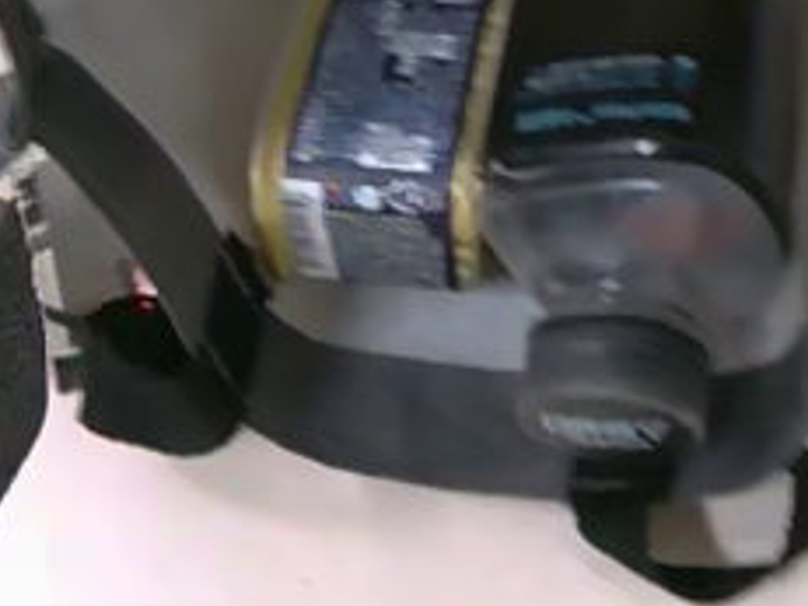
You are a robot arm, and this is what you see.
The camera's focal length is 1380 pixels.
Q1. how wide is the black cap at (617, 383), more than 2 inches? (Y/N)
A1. N

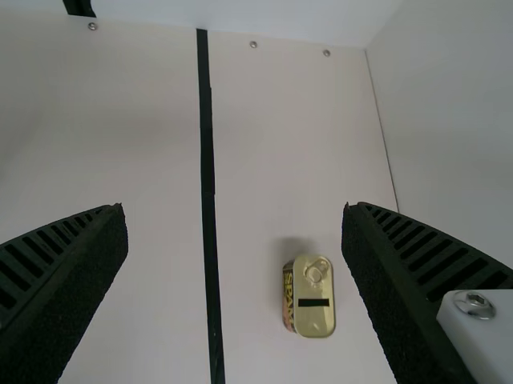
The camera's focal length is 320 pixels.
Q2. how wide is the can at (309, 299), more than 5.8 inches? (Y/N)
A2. N

